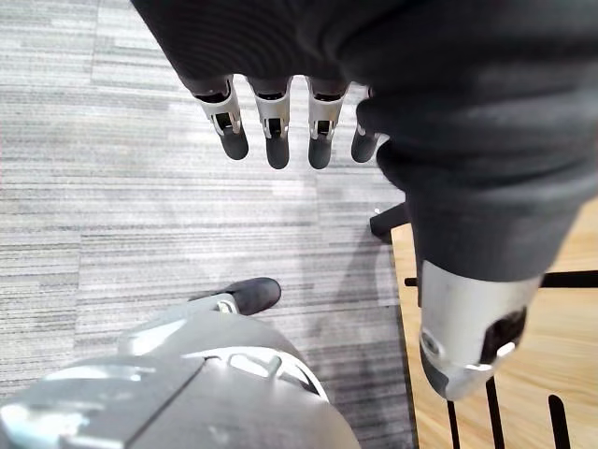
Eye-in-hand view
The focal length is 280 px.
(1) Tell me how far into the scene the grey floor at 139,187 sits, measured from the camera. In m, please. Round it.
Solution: 0.57
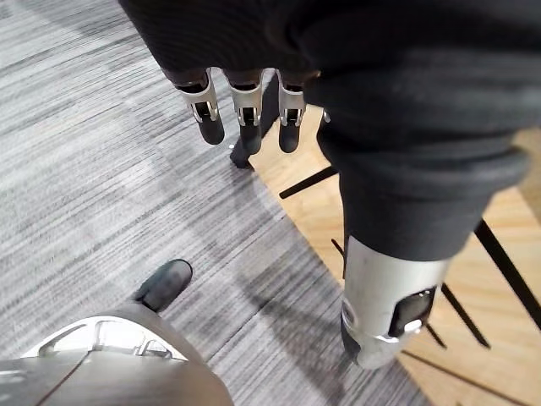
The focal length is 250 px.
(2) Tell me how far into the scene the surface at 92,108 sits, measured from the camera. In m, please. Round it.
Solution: 0.59
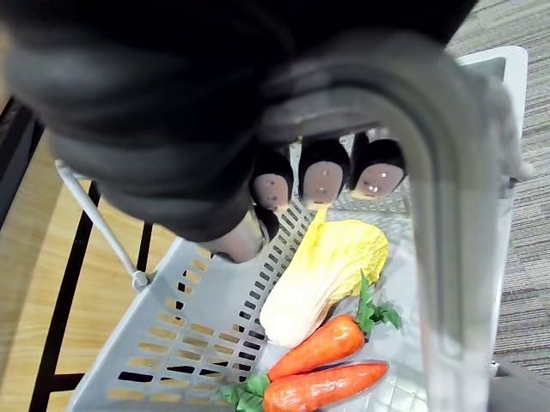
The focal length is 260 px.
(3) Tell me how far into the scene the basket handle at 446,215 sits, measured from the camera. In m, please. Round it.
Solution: 0.06
